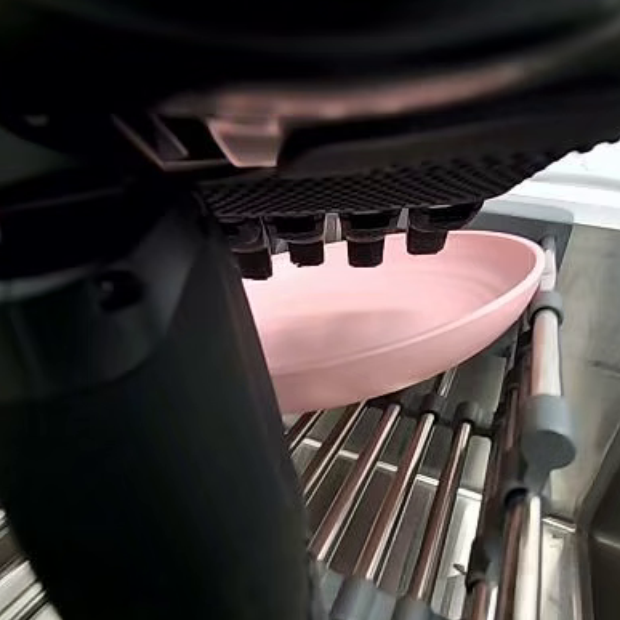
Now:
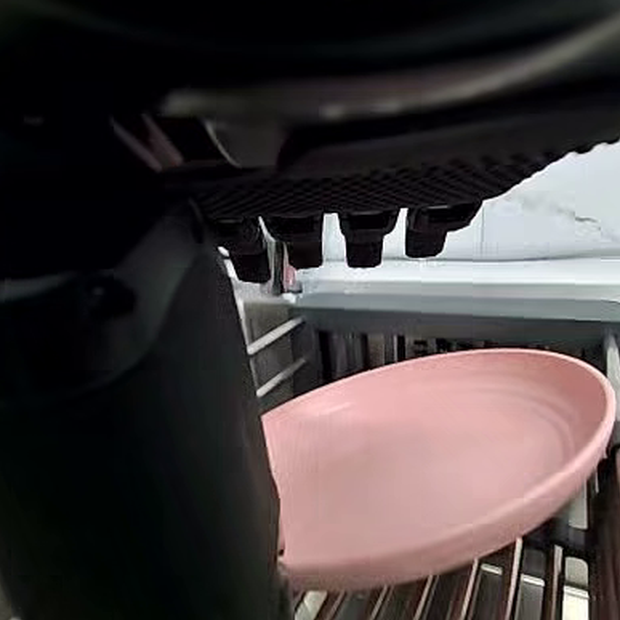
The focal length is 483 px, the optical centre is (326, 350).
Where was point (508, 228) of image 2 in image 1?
hidden
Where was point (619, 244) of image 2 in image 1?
[589, 172]
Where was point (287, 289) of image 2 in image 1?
hidden
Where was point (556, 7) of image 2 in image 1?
on the gripper
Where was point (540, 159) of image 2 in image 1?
on the gripper
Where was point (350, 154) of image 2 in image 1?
on the gripper
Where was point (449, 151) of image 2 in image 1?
on the gripper
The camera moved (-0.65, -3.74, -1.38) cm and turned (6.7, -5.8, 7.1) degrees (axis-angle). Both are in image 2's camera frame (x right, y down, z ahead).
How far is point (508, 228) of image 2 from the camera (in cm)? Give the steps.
In image 1: hidden, so can't triangulate
Estimated depth ≈ 41.6 cm
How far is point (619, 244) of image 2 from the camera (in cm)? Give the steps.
In image 1: (589, 172)
Lens distortion: small
With the camera's turn undone = (589, 172) rotated by (-6.7, 5.8, -7.1) degrees = (622, 191)
Disparity in y = 191 - 244 = -53 px
Pixels from centre = 191 - 350 = -159 px
Depth = (focal length × move down - pixels from centre × move ahead) / disparity = (483 × (-3.74) - (-159) × (-1.38)) / (-53) = (-1806.42 - 219.42) / (-53) = -2025.84 / (-53) = 38.2 cm
